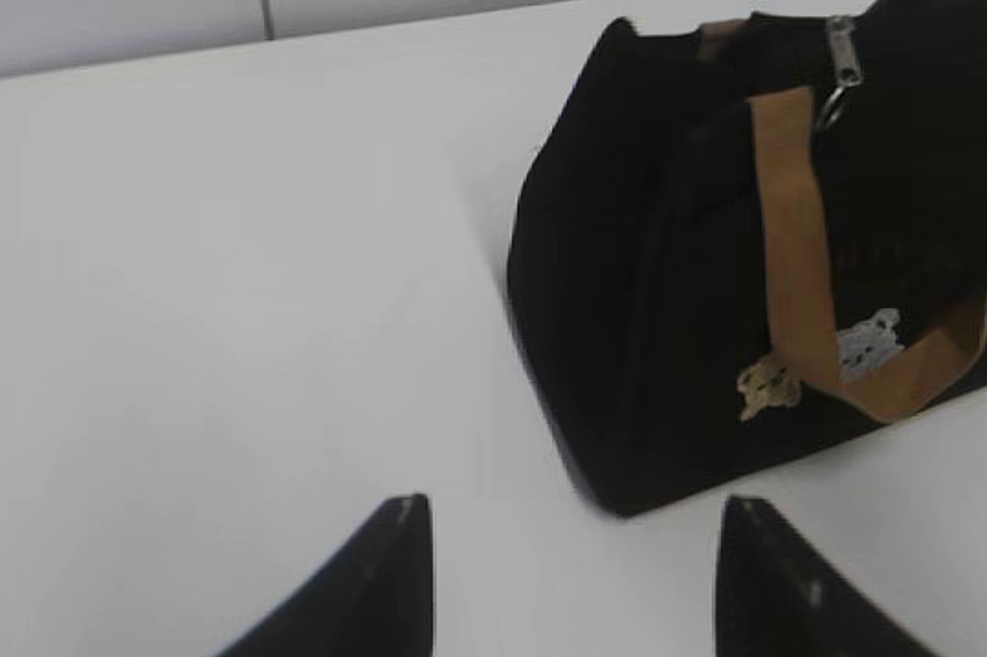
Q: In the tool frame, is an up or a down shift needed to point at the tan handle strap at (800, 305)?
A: Down.
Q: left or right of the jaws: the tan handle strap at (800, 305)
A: Right.
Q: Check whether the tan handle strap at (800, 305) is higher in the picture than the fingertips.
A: Yes.
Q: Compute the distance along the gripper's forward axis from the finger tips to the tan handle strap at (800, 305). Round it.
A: 19 cm.
